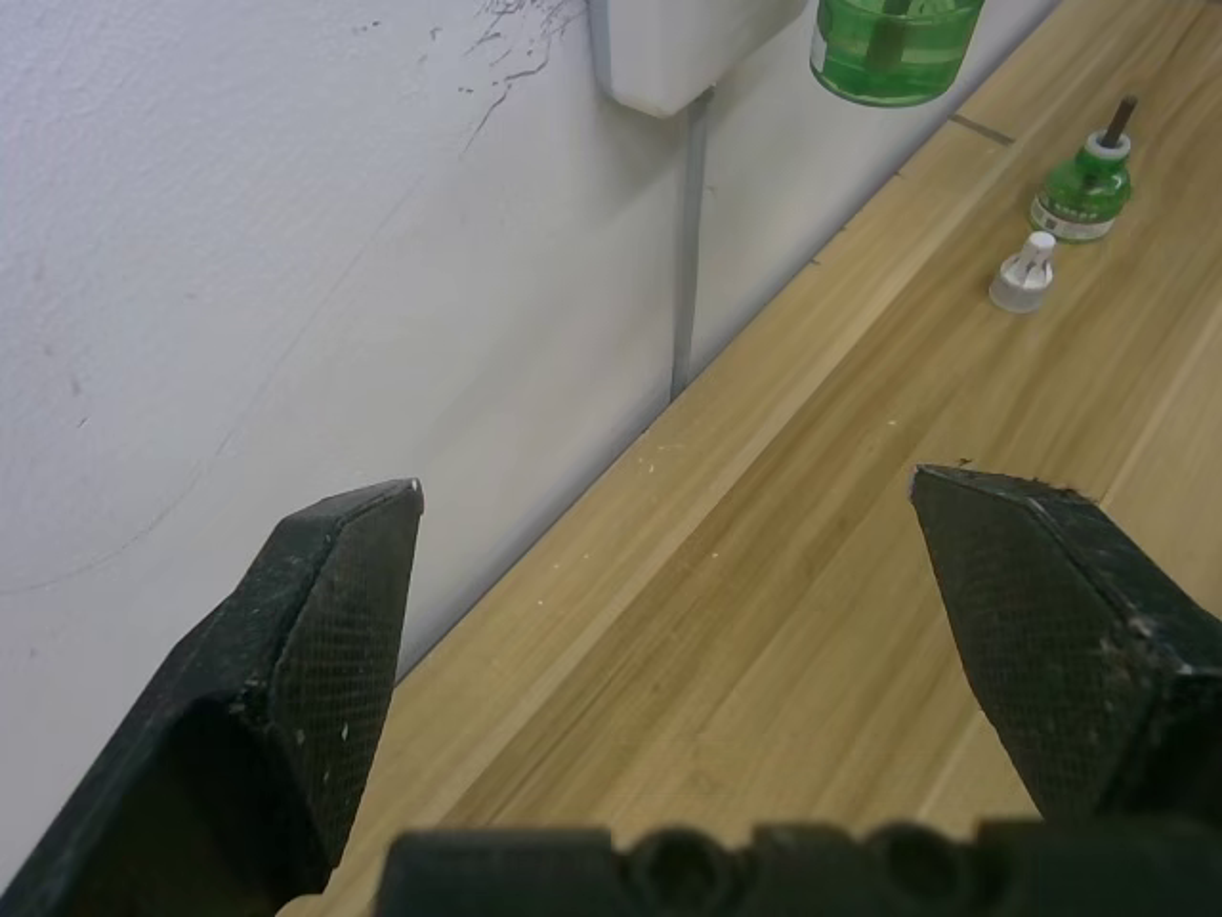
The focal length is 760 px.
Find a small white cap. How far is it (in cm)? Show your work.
Location: (1024, 277)
Edge pixels: (1010, 309), (1045, 233)
Size in pixels = √((1045 − 1010)² + (309 − 233)²) = 84 px
Physical size ≈ 4.0 cm
Depth = focal length × physical size / size in pixels = 760 × 4.0 / 84 = 36.2 cm
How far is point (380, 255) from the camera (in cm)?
20.8
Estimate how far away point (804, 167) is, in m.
0.38
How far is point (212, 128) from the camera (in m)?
0.16
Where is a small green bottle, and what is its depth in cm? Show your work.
Location: (1083, 195)
Edge pixels: (1076, 157), (1131, 191)
Size in pixels = √((1131 − 1076)² + (191 − 157)²) = 65 px
Physical size ≈ 3.6 cm
Depth = focal length × physical size / size in pixels = 760 × 3.6 / 65 = 42.1 cm
